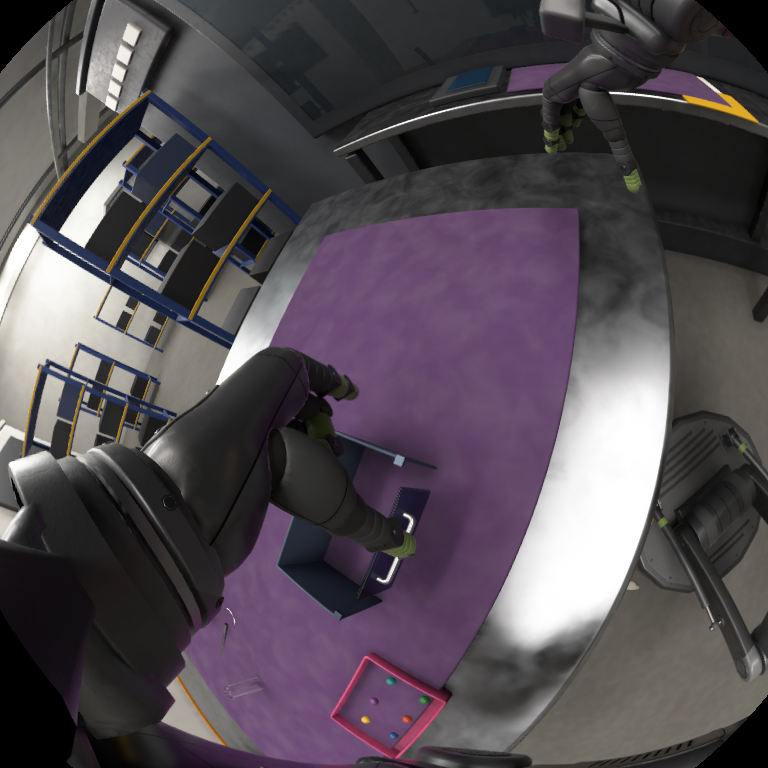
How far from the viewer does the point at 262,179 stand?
61.83 inches

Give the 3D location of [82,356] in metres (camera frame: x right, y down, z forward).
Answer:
(-5.903, -0.538, 3.671)

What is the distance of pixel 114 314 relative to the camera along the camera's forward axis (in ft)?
13.478

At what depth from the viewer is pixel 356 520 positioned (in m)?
0.115

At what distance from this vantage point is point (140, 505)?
0.149ft

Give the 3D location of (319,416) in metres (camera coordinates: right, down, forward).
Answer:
(-0.039, 0.020, 0.176)

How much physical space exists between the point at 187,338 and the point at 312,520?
14.603ft

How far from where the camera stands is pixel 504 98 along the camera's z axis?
1.559ft

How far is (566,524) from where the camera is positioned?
219 millimetres

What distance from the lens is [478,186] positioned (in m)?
0.432

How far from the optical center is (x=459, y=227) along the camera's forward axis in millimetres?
406

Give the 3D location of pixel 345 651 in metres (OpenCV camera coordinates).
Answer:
(-0.048, 0.332, 0.262)

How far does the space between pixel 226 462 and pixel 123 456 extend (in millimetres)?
29

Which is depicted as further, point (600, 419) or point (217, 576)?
point (600, 419)

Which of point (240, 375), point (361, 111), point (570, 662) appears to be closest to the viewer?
point (240, 375)

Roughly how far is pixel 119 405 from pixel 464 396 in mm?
3149

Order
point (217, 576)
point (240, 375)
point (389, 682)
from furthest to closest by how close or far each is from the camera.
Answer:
point (389, 682)
point (240, 375)
point (217, 576)

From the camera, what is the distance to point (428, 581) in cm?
25.7

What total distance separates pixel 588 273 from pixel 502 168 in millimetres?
298

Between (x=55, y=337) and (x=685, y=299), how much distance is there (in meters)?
7.900

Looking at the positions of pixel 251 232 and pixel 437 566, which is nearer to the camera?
pixel 437 566

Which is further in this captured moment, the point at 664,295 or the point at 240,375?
the point at 664,295

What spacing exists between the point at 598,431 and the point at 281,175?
6.786ft
